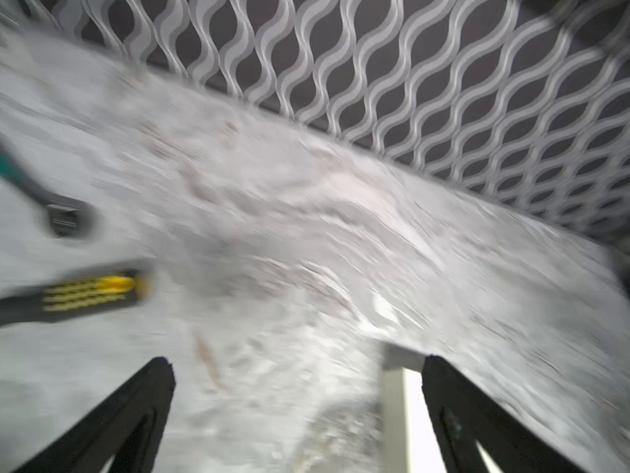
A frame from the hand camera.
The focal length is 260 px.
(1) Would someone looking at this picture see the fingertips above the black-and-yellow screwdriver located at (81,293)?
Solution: No.
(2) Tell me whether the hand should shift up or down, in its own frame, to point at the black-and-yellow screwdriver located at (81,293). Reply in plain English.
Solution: Shift down.
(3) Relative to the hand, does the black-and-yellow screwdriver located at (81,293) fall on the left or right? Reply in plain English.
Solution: I'm going with left.
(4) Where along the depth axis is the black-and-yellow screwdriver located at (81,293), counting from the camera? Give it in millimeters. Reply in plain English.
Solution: Roughly 190 mm.
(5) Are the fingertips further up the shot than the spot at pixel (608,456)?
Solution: Yes.
